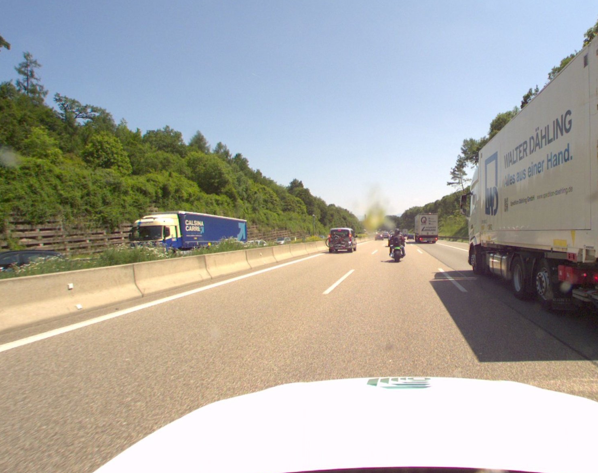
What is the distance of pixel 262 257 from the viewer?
1936cm

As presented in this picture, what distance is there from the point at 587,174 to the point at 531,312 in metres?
2.87

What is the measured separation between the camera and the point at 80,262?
33.7 ft

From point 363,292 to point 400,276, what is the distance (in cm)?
343

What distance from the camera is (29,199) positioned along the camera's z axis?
124 ft

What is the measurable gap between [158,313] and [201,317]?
1.15m

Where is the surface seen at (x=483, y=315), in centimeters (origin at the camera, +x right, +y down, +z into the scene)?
(326, 138, 637)

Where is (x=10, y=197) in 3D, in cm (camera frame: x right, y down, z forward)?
(-2115, -297, 3633)

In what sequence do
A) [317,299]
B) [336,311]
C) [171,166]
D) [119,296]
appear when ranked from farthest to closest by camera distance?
[171,166] → [119,296] → [317,299] → [336,311]

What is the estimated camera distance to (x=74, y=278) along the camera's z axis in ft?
29.7

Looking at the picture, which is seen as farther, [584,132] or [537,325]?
[537,325]

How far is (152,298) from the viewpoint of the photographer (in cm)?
1036

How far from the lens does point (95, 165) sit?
177 ft

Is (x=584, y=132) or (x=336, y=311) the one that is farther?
(x=336, y=311)

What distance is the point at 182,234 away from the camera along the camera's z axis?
115 ft

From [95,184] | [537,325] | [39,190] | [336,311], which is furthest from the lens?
[95,184]

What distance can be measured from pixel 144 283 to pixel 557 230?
9.62 meters

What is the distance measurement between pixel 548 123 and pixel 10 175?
40.5 metres

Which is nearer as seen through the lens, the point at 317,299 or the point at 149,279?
the point at 317,299

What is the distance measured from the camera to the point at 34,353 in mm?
6176

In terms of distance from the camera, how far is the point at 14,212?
36609 mm

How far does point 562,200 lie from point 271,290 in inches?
295

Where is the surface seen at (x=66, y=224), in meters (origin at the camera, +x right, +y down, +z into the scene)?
(-19.66, -1.09, 40.87)
